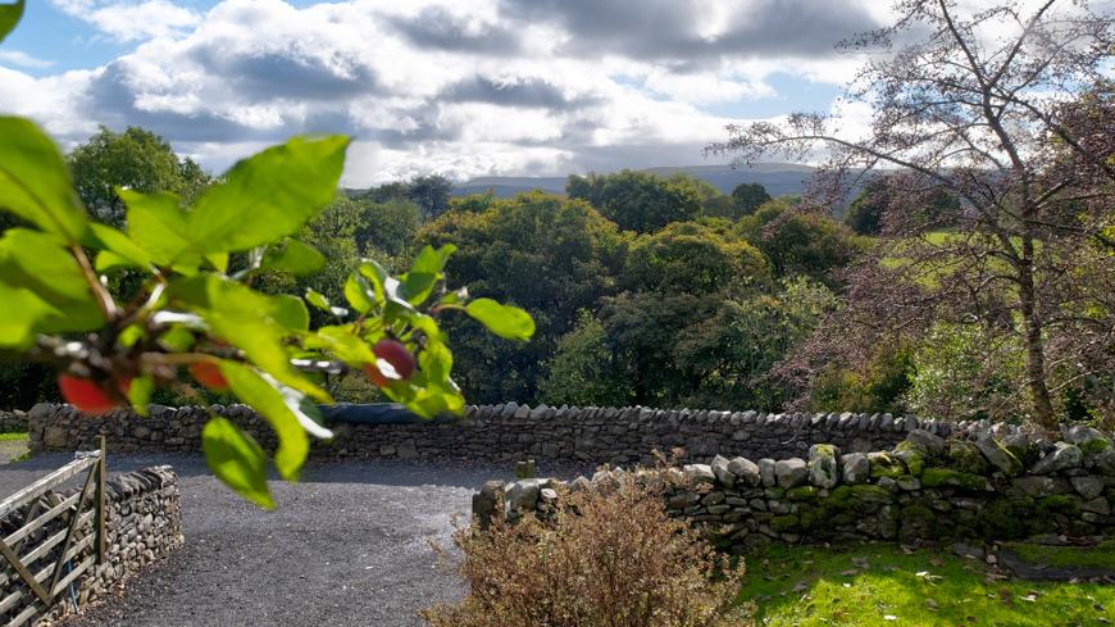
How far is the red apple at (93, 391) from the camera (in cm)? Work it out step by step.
Opposite edges: (59, 374), (112, 411)
Actual span ≈ 4.7 cm
Span in pixels = √((112 - 59)² + (411 - 374)²) = 65 px
Focal length ≈ 900 px
Depth = focal length · actual span / span in pixels = 900 · 4.7 / 65 = 65.1 cm
